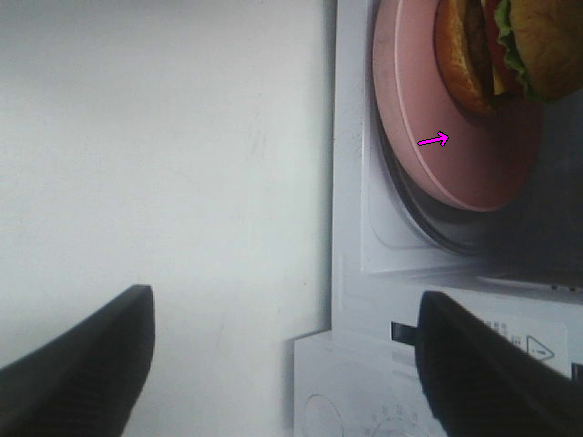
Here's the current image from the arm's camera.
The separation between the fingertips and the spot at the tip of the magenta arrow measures 10.2 inches.
